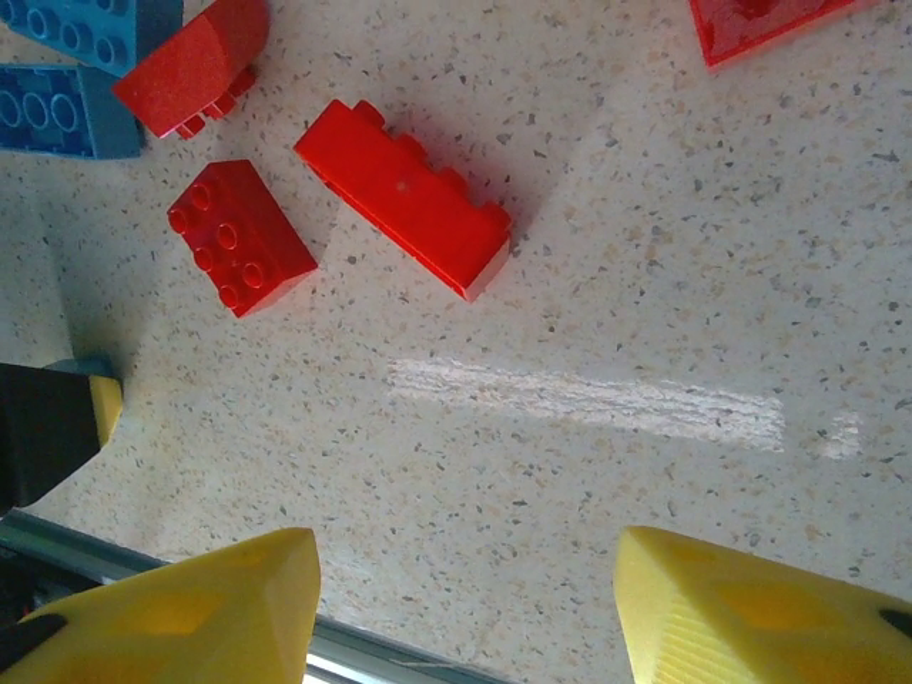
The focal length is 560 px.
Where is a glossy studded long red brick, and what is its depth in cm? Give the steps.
Pixel: (402, 197)
Edge pixels: (379, 229), (429, 166)
Apparent size = sqrt((429 - 379)^2 + (229 - 166)^2) = 80 px
Real size ≈ 2.2 cm
Depth = focal length * real size / apparent size = 560 * 2.2 / 80 = 15.4 cm
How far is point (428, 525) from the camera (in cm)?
23.6
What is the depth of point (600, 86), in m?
0.152
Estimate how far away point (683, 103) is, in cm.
14.6
